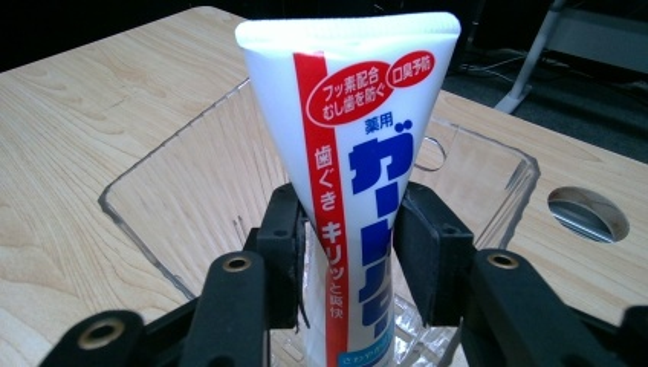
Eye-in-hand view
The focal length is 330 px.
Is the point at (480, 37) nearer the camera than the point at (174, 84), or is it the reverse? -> Pretty sure it's the point at (174, 84).
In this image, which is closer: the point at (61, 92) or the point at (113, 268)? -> The point at (113, 268), I think.
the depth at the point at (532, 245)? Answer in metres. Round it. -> It's roughly 0.21 m from the lens.
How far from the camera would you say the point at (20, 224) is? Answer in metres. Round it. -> Roughly 0.23 m from the viewpoint.
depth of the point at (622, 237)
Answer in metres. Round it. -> About 0.22 m.
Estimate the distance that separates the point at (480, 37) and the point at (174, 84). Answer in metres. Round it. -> Straight line: 1.72 m.
